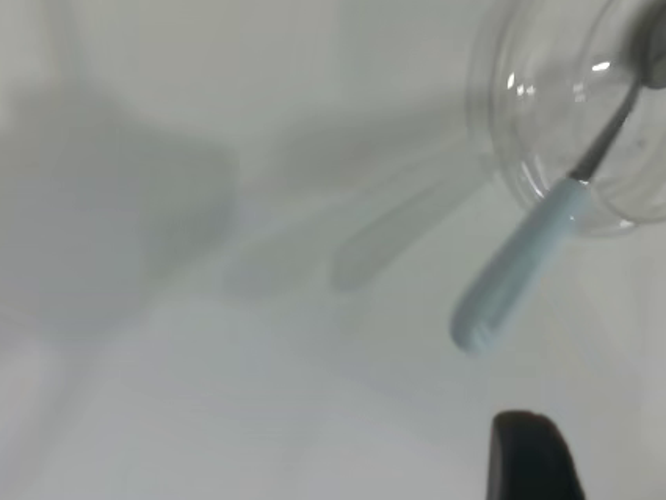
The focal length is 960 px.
Depth of the surface at column 437, row 397 from the viewer? Measure in inches.
11.5 inches
Please verify whether the lens is less than 4 inches from the surface at column 71, row 113. (yes/no)
no
Range to the surface at column 14, row 250? Measure in inches.
8.4 inches
Is the gap between the camera and the surface at column 170, row 268 smaller than 7 inches? (yes/no)
no
What's the depth of the surface at column 36, row 195 in this frame? Measure in inches.
8.3 inches
Camera distance of the surface at column 25, row 333? Measure in inches.
8.6 inches
For this image, determine the depth of the surface at column 187, row 77. Measure in inches.
8.8 inches
